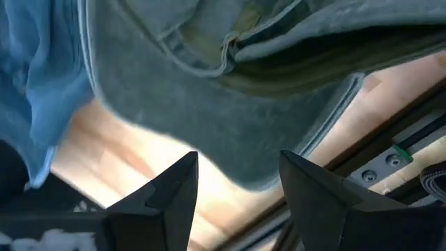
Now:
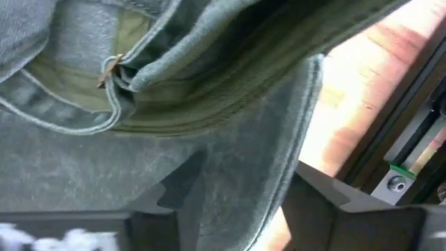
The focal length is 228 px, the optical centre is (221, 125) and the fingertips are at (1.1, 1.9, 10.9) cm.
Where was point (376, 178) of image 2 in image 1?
[379, 151]
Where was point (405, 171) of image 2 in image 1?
[406, 154]
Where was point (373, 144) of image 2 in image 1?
[391, 129]
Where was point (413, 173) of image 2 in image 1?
[413, 158]
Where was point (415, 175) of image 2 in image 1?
[414, 160]
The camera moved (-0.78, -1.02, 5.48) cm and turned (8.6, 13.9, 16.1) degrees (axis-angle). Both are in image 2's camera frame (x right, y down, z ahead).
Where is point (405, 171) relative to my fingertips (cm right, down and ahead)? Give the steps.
In image 1: (406, 154)
Lens distortion: small
With the camera's turn undone = (406, 154) rotated by (-8.6, -13.9, -16.1) degrees = (335, 143)
Shift in x = 335 − 405 = -70 px
Pixels from centre = 335 − 221 = 114 px
Depth = (focal length × move right − pixels from centre × move ahead) ÷ shift = (228 × (-0.78) − 114 × 5.48) ÷ (-70) = (-177.84 − 624.72) ÷ (-70) = -802.56 ÷ (-70) = 11.5 cm
Right of the camera = (x − centre x) × depth ÷ focal length = (405 − 221) × 11.5 ÷ 228 = 9.3 cm
Down from the camera = (y − centre y) × depth ÷ focal length = (171 − 125) × 11.5 ÷ 228 = 2.3 cm
From the fingertips = (right, down, depth) − fingertips = (9.3, 2.3, 11.5) − (1.1, 1.9, 10.9) = (8.2, 0.4, 0.6) cm
If I closed now, would that point be between the fingertips? no
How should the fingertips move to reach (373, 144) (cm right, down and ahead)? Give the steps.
In image 1: (391, 129)
Lens distortion: small
With the camera's turn undone = (391, 129) rotated by (-8.6, -13.9, -16.1) degrees = (317, 126)
Shift in x = 317 − 373 = -56 px
Pixels from centre = 317 − 221 = 96 px
Depth = (focal length × move right − pixels from centre × move ahead) ÷ shift = (228 × (-0.78) − 96 × 5.48) ÷ (-56) = (-177.84 − 526.08) ÷ (-56) = -703.92 ÷ (-56) = 12.6 cm
Right of the camera = (x − centre x) × depth ÷ focal length = (373 − 221) × 12.6 ÷ 228 = 8.4 cm
Down from the camera = (y − centre y) × depth ÷ focal length = (144 − 125) × 12.6 ÷ 228 = 1.1 cm
From the fingertips = (right, down, depth) − fingertips = (8.4, 1.1, 12.6) − (1.1, 1.9, 10.9) = (7.3, -0.8, 1.7) cm
If I closed now, would that point be between the fingertips? no
